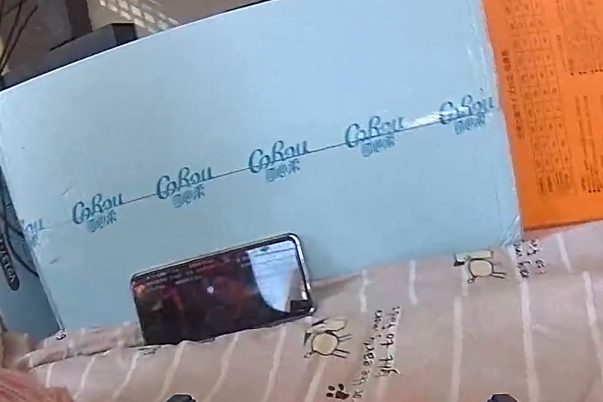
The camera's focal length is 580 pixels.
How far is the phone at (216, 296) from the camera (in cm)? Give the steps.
Physical span ≈ 16.3 cm
Endpoints: (138, 317), (307, 272)
Span in the image = √((307 − 138)² + (317 − 272)²) = 175 px
Depth = focal length × physical span / span in the image = 580 × 16.3 / 175 = 54.0 cm
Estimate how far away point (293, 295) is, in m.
0.509
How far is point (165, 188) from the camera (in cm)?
50.0
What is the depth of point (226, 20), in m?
0.462
